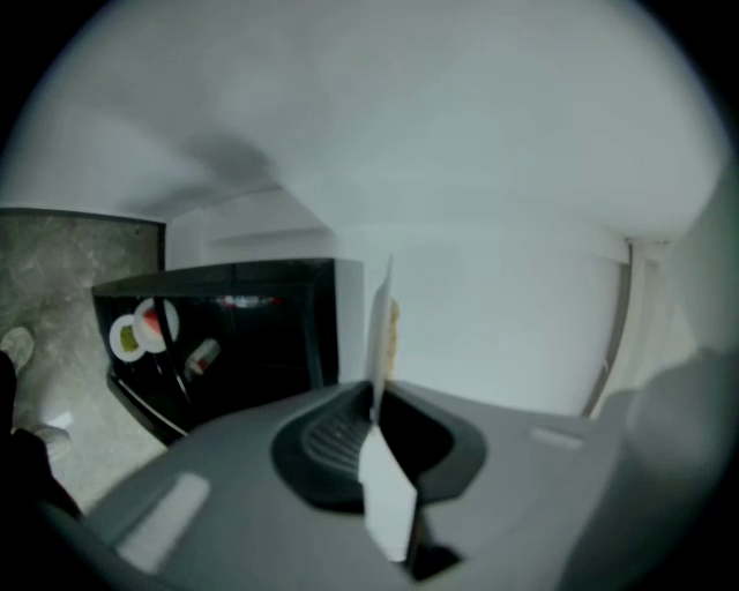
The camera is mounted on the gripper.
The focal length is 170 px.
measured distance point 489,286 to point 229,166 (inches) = 34.5
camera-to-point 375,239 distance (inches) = 20.6
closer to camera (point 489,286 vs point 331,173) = point 331,173
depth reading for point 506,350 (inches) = 23.5
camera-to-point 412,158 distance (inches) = 14.5
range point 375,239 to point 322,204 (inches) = 7.8
